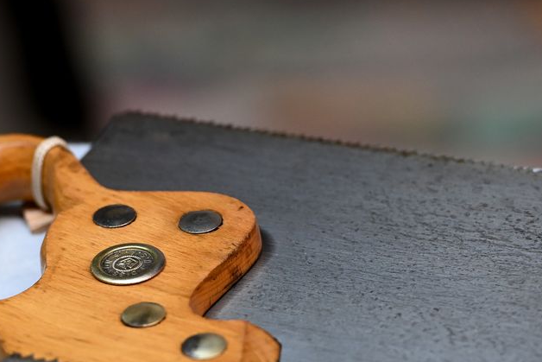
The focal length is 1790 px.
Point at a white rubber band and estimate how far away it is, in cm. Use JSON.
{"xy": [40, 168], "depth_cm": 65.6}
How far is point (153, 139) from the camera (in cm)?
69.1
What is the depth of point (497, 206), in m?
0.629
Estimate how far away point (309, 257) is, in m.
0.610
